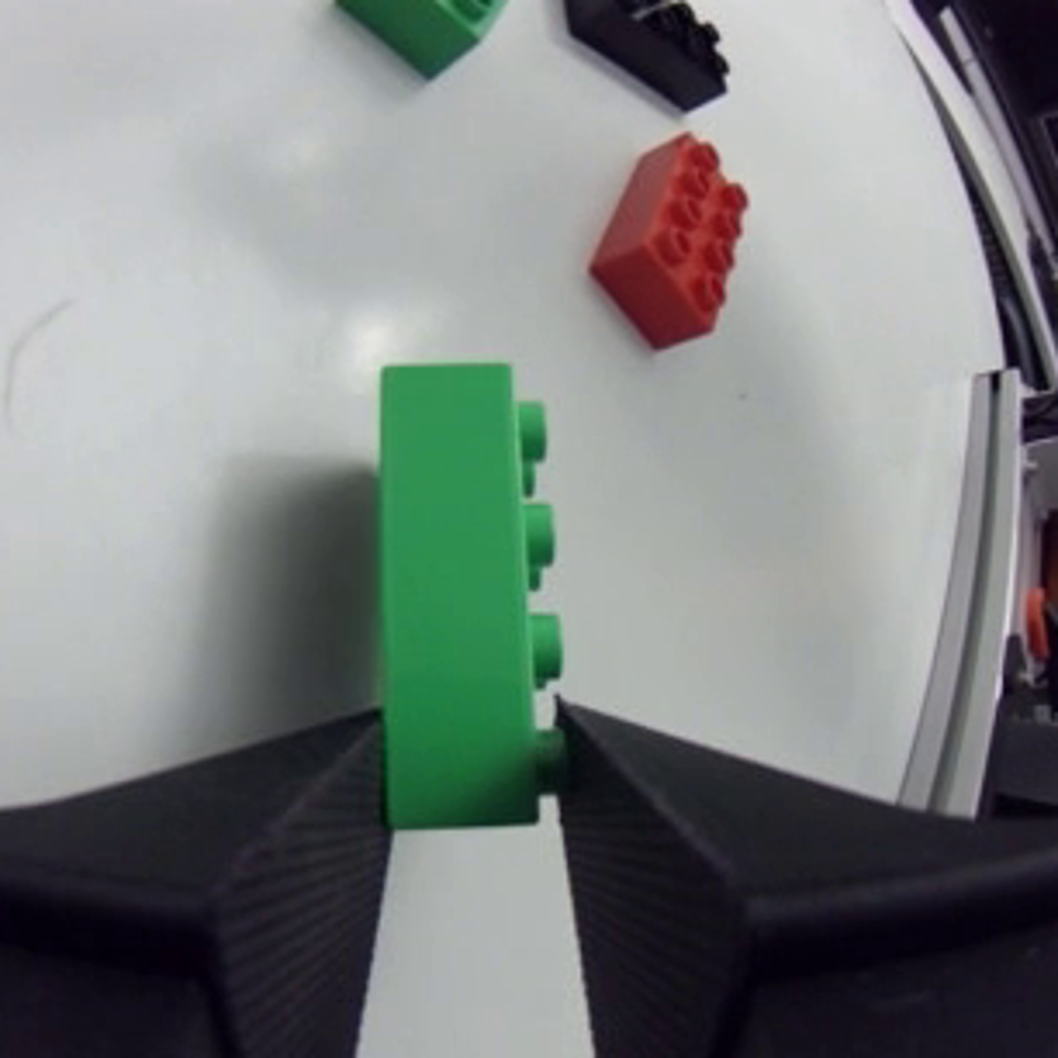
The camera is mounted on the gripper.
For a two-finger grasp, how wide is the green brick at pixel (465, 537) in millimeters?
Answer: 20 mm
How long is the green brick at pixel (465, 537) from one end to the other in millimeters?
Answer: 67 mm
